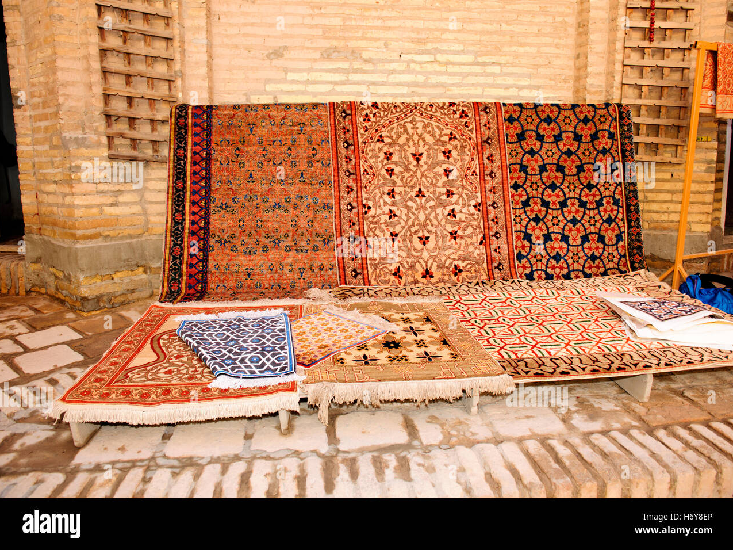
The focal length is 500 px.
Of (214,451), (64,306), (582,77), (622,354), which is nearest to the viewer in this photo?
(214,451)

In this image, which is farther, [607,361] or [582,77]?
[582,77]

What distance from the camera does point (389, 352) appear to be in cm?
267

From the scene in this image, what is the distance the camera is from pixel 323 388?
2348mm

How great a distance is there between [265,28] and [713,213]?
18.7ft

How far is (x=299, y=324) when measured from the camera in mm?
3005

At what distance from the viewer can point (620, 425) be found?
8.28 feet

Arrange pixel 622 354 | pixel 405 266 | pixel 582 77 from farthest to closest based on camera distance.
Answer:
pixel 582 77, pixel 405 266, pixel 622 354

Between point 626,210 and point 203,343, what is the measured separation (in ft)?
11.1

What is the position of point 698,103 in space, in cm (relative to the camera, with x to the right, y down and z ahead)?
(294, -152, 438)

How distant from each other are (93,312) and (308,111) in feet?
8.48

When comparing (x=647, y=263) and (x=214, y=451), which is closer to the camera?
(x=214, y=451)

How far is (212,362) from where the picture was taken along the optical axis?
241cm

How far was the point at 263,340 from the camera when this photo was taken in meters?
2.68

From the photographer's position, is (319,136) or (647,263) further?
(647,263)

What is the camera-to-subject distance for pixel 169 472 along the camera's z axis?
2.14 meters

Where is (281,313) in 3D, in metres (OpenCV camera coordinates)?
(-0.52, 0.24, 3.08)

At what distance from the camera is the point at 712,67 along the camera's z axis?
170 inches

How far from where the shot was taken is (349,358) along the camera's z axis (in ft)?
8.52

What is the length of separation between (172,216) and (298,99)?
2.28m

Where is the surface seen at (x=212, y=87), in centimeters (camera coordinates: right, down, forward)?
(-160, -194, 514)

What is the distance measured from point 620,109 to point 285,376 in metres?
3.58

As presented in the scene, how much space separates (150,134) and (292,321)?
2.70 m
